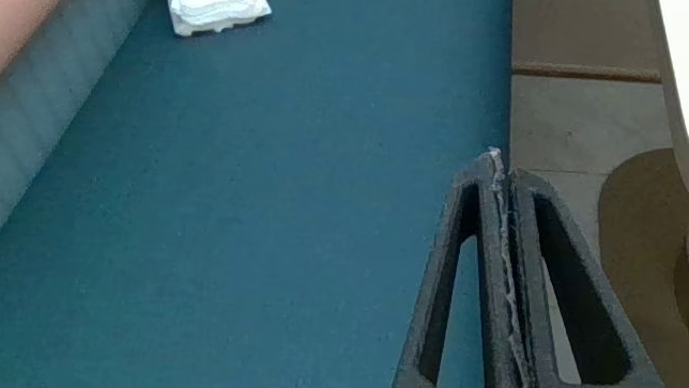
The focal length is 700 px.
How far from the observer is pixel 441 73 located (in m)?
0.94

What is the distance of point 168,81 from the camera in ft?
3.23

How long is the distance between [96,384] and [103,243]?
0.574ft

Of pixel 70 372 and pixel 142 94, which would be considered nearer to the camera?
pixel 70 372

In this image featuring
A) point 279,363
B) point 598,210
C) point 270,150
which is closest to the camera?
point 279,363

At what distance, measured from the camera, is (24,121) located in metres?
0.89

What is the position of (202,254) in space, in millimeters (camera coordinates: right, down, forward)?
(-148, 64, 765)

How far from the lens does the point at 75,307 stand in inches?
28.99

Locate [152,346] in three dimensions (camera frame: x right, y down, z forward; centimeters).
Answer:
(-18.1, 14.6, 69.1)

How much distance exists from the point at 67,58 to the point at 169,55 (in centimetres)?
13.1

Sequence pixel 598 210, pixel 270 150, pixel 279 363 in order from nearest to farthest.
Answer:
pixel 279 363 < pixel 270 150 < pixel 598 210

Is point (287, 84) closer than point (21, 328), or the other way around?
point (21, 328)

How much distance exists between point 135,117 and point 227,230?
0.25 meters

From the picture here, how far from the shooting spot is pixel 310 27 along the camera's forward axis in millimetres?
1047

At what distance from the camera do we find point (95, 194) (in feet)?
2.78

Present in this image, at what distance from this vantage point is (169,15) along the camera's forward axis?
109.6cm

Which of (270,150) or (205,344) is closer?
(205,344)

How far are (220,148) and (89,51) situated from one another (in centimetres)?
26.5

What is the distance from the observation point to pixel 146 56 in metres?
1.03

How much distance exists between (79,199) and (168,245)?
140 mm

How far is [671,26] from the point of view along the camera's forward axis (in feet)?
1.42

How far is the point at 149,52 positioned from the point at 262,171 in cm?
31.3

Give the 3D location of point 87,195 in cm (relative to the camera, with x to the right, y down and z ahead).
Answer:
(-29.4, 0.1, 85.0)
